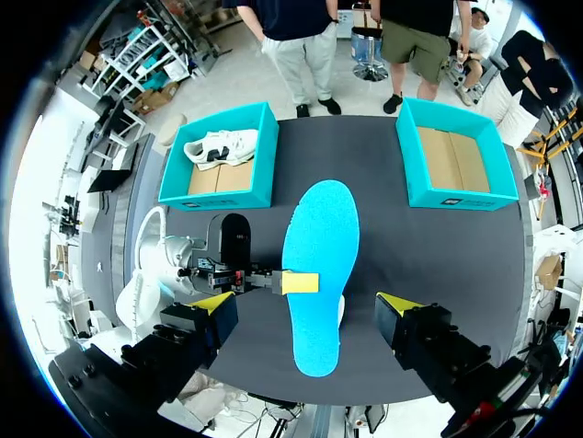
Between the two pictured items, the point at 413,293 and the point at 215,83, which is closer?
the point at 413,293

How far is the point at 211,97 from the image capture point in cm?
195.8

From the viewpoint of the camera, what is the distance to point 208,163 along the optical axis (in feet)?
2.065

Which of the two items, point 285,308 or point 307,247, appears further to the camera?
point 285,308

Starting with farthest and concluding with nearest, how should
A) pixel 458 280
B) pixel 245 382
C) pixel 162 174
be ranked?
pixel 162 174 → pixel 245 382 → pixel 458 280

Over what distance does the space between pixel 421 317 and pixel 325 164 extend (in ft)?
1.786

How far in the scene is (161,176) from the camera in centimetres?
76.0

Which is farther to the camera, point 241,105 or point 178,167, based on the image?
point 241,105

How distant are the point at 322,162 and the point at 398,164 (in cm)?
23.6

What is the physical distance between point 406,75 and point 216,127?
2109 mm

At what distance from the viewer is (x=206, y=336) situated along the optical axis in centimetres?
6.9

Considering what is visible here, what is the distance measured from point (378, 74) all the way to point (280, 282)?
7.226ft

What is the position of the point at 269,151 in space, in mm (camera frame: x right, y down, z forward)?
(-67, -202, 553)

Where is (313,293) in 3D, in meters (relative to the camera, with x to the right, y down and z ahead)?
(0.023, 0.081, 0.197)

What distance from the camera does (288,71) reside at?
0.982 meters

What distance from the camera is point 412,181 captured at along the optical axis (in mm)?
442

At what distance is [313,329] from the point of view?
0.637ft

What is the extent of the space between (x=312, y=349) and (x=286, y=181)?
0.473m

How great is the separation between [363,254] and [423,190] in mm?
228

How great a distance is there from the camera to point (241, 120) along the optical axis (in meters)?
0.573

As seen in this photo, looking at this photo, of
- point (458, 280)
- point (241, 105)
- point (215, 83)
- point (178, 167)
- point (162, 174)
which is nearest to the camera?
point (458, 280)

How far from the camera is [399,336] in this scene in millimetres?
68

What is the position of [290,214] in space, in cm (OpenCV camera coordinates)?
(-0.4, -1.2, 55.7)
